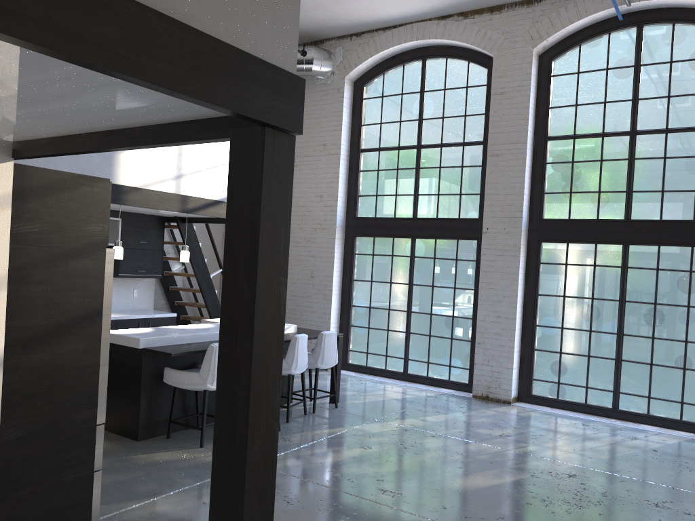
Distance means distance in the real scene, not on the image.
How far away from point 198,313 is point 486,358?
5.07m

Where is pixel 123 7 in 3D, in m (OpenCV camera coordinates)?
(-0.55, -0.65, 1.49)

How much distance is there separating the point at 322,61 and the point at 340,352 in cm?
484

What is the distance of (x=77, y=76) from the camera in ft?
6.04

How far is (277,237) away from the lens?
203 centimetres

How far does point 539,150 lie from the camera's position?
26.8 ft

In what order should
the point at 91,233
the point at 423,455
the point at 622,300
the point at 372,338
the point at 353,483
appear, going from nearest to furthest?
the point at 91,233
the point at 353,483
the point at 423,455
the point at 622,300
the point at 372,338

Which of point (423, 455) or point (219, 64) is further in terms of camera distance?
point (423, 455)

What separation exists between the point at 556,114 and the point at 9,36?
7868 millimetres

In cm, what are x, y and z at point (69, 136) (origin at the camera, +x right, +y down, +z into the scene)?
(-129, -62, 280)

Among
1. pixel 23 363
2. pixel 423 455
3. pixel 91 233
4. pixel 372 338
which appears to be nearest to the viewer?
pixel 23 363

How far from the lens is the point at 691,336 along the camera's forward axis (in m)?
7.17

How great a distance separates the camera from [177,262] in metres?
9.98

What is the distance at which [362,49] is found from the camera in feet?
31.2

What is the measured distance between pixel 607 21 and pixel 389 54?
125 inches

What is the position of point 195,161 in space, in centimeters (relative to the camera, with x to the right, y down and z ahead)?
(-169, -120, 667)

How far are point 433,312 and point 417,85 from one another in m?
3.50

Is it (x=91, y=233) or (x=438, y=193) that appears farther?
(x=438, y=193)

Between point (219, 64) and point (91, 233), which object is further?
point (91, 233)

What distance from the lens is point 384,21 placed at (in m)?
9.05

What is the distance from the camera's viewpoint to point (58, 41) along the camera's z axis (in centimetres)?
135

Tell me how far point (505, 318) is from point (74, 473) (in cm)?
592

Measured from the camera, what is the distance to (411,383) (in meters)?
9.12
